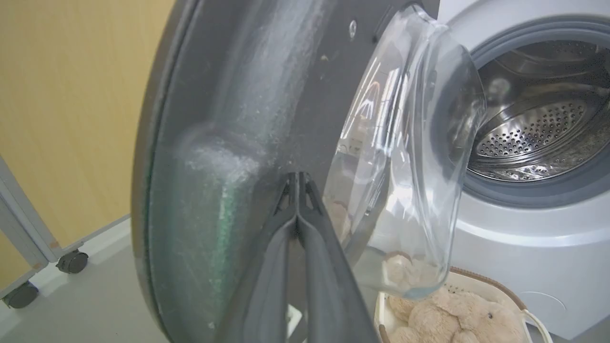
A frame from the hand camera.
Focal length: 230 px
Question: Does pixel [453, 318] appear deeper in the image than pixel [65, 255]?
Answer: no

Question: Does pixel [529, 17] appear deeper in the image than pixel [467, 226]?
Answer: no

Question: What is the distance between pixel [65, 255] and pixel [503, 166], measured point to point?
Answer: about 1160 mm

Question: distance camera pixel [556, 211]
Answer: about 418 mm

Question: Camera distance of pixel [503, 166]?
Answer: about 460 mm

Question: What's the distance from my viewpoint to pixel [506, 206]?
Answer: about 465 mm

Question: Give the 3D distance separating pixel [453, 318] and pixel [529, 17].
Answer: about 549 mm

